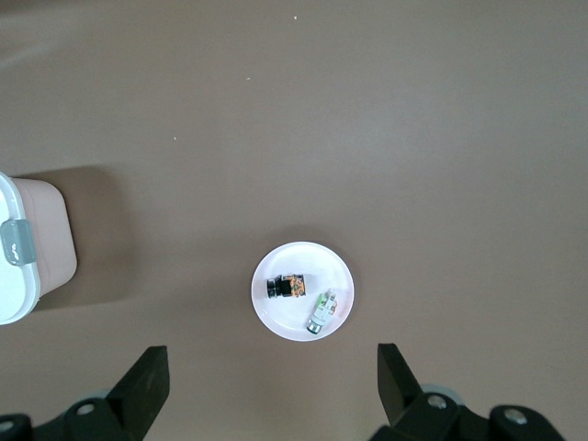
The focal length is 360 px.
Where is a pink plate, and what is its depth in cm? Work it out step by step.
Position in the image: (292, 323)
Edge pixels: (251, 291), (354, 291)
Span in the image = 354 - 251 = 103 px
Physical span ≈ 18.6 cm
Depth = focal length * physical span / span in the image = 360 * 18.6 / 103 = 65.0 cm
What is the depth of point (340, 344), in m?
0.665
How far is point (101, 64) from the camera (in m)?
0.628
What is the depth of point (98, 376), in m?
0.692
